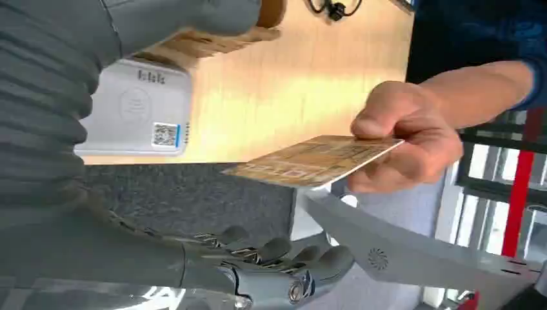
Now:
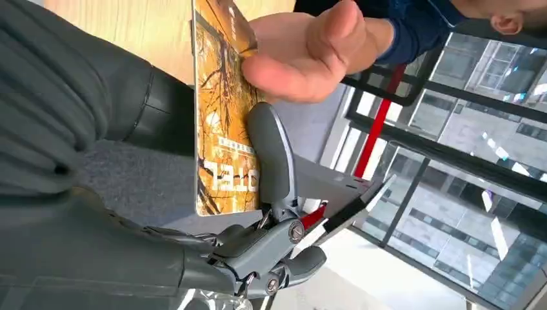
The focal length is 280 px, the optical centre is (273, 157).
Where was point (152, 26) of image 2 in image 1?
[278, 103]
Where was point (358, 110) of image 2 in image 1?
[470, 174]
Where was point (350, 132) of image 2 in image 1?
[466, 200]
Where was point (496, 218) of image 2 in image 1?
out of view
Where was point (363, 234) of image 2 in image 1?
out of view
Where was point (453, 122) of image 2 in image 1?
out of view
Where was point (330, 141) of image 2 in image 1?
[442, 213]
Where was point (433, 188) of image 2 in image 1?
out of view
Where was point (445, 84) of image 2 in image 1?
out of view
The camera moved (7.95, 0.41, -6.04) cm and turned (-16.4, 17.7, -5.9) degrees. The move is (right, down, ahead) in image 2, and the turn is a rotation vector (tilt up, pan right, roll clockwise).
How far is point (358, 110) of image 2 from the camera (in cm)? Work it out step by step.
In image 1: (470, 174)
Lens distortion: small
Without the rotation = (470, 174) rotated by (16.4, -17.7, 5.9) degrees = (364, 109)
Disparity in x = 364 - 358 = 6 px, too small to triangulate
Estimated depth ≈ 362.2 cm
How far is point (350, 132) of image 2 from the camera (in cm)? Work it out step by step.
In image 1: (466, 200)
Lens distortion: small
Without the rotation = (466, 200) rotated by (16.4, -17.7, 5.9) degrees = (356, 131)
Disparity in x = 356 - 350 = 6 px, too small to triangulate
Estimated depth ≈ 371.1 cm
